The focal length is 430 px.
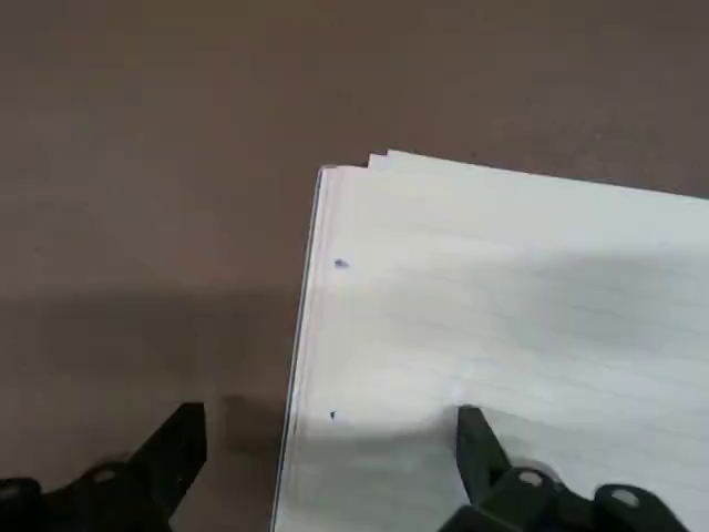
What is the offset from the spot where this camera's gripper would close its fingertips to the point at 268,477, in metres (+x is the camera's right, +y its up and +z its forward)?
(-0.024, -0.025, 0.002)

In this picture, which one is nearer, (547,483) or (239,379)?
(547,483)

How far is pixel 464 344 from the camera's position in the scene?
5.68 inches

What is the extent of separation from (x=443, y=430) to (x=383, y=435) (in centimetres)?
2.0

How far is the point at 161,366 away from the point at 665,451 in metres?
0.177

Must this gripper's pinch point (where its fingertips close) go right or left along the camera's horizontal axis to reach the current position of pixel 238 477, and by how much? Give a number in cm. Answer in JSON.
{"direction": "left", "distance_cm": 3.5}

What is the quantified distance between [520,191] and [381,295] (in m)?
0.057

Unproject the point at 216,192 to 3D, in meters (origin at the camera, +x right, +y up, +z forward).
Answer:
(-0.051, 0.029, 0.157)

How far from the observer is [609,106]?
0.472 feet

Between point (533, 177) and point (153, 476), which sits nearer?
point (153, 476)

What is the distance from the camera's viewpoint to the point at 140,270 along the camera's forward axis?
0.525ft

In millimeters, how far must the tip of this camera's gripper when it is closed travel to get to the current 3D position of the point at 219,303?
57

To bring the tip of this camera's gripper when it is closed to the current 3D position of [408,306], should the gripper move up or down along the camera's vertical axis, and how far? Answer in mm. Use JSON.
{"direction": "up", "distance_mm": 39}

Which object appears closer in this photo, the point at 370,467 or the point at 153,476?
the point at 153,476

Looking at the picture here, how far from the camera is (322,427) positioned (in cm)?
15.1

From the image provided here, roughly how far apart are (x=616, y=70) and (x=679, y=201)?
48mm

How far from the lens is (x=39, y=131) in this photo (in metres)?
0.162

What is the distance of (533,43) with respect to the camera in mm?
145

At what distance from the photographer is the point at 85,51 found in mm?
159

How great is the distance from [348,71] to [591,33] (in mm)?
83

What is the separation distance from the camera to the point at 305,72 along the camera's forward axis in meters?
0.152

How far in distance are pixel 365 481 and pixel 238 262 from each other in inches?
3.53

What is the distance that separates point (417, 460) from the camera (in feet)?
0.483

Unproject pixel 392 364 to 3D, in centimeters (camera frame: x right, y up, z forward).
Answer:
(1.2, -3.1, 14.7)

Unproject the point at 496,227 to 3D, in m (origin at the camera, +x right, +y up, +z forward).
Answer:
(0.047, 0.015, 0.142)
